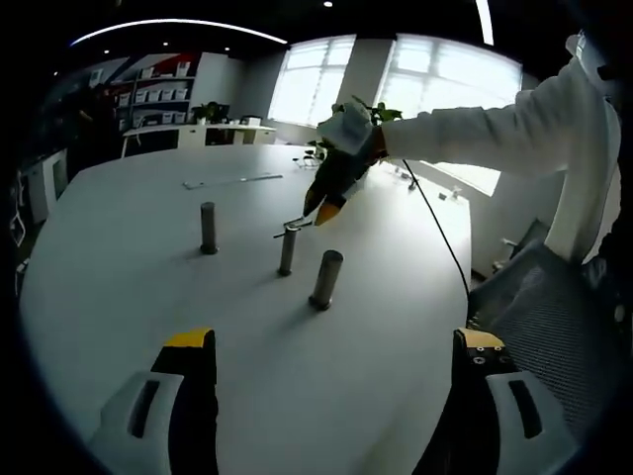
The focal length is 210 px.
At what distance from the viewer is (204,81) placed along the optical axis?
313.4 centimetres

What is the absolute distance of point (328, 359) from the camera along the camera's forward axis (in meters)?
0.167

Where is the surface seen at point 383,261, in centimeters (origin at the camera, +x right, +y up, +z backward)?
(8.7, -3.3, -33.5)

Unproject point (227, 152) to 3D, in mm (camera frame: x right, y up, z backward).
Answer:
(-435, 379, -763)

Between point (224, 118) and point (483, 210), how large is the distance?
161.14 inches

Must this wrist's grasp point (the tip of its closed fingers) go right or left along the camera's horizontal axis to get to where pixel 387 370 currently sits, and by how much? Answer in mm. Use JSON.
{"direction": "right", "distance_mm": 51}

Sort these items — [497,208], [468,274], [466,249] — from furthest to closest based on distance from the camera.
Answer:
1. [497,208]
2. [466,249]
3. [468,274]

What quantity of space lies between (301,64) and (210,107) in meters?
1.892

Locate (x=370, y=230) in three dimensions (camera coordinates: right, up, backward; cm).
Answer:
(8.3, 2.4, -42.8)

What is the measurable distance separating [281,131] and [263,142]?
2.367 feet

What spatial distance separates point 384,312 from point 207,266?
221 mm

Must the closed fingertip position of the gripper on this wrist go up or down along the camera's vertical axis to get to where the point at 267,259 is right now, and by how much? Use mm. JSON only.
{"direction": "up", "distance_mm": 35}

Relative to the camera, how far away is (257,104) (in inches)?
146.44

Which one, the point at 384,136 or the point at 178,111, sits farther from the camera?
the point at 178,111

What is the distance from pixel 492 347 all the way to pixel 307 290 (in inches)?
7.81

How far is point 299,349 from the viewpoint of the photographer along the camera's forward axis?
0.169 metres

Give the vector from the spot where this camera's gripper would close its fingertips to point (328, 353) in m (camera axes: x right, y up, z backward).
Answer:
(-0.005, -0.044, -0.057)

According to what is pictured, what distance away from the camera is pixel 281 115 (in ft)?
11.292

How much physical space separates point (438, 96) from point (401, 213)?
2.313m

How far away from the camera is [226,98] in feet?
12.610

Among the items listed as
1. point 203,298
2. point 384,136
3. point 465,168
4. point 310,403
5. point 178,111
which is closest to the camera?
point 310,403

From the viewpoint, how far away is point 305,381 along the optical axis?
0.471 feet

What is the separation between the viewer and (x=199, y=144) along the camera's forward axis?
2152mm

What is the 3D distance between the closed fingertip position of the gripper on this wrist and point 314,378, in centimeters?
6.6

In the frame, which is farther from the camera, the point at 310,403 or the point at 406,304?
the point at 406,304

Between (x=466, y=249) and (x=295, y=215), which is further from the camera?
(x=466, y=249)

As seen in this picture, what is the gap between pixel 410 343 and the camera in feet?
0.657
